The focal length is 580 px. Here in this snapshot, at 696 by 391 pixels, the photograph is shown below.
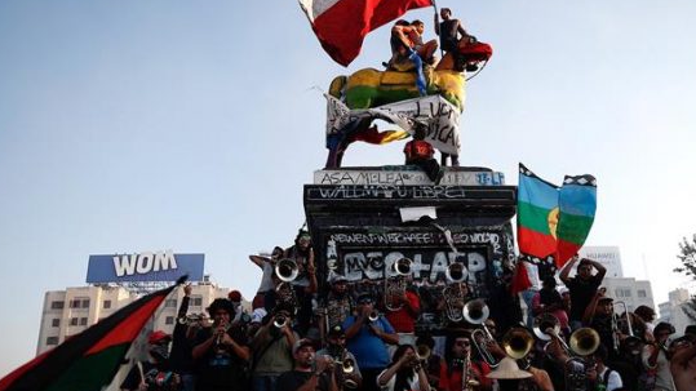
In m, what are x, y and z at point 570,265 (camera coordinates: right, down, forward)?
(3.90, 1.22, 9.93)

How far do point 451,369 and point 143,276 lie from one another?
68814mm

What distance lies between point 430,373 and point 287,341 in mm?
2004

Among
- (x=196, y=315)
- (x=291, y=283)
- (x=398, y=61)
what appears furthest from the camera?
(x=398, y=61)

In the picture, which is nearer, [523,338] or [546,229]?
[523,338]

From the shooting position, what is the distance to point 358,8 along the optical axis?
49.1ft

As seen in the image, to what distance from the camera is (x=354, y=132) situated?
15327mm

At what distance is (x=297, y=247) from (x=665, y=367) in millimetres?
6653

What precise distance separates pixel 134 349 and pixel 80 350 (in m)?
0.32

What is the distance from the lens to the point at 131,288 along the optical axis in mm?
72915

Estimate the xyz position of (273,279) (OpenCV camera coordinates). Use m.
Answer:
(-1.36, 1.54, 10.87)

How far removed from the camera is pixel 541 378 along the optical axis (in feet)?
23.6

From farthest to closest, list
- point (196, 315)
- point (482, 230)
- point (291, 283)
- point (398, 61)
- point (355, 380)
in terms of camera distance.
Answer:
point (398, 61) > point (482, 230) > point (291, 283) > point (196, 315) > point (355, 380)

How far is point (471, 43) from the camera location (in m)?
15.3

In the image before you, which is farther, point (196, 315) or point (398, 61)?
point (398, 61)

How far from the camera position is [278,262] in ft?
34.4

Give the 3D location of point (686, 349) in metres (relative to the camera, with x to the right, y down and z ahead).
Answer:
(3.74, 1.70, 6.15)

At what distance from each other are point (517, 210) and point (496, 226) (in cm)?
60

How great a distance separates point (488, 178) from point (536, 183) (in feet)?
4.99

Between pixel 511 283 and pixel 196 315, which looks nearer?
pixel 196 315

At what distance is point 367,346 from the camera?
888cm

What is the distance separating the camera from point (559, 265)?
37.8 ft

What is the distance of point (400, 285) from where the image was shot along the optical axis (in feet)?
37.9
